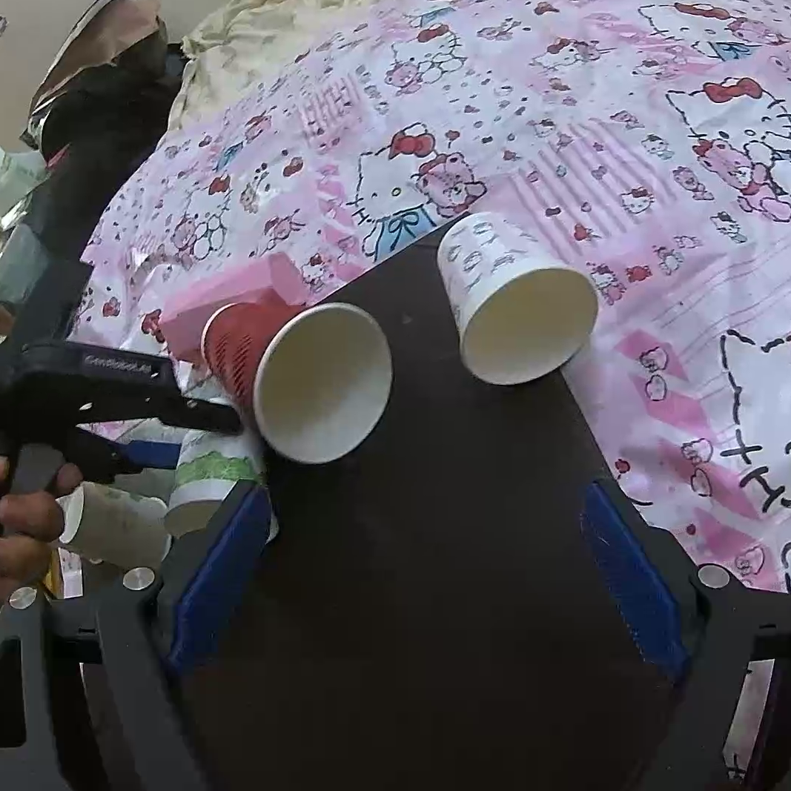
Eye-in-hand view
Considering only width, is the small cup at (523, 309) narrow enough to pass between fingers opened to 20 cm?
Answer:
Yes.
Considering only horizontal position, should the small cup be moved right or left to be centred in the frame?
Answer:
left
